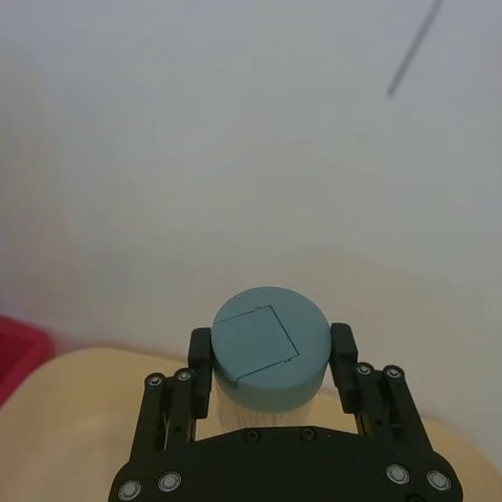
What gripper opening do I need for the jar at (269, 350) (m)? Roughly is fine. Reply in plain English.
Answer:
The jar at (269, 350) is approximately 0.05 m in width.
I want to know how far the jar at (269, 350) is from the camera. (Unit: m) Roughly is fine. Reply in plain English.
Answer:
The jar at (269, 350) has a depth from the camera of 0.17 m.
